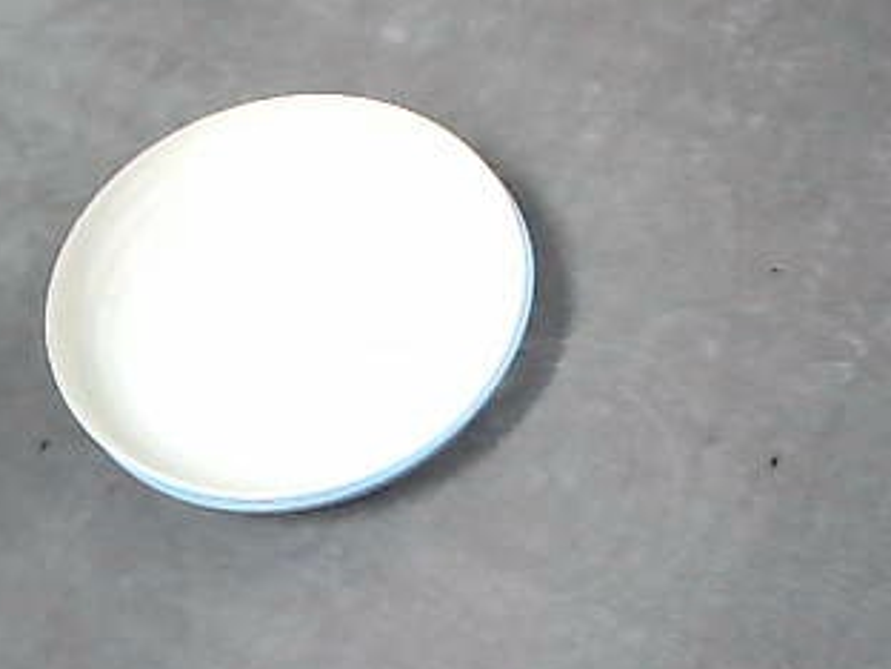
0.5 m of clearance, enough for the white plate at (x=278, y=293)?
yes

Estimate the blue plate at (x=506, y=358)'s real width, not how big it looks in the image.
around 0.201 m

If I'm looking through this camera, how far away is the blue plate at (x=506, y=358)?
around 0.507 m

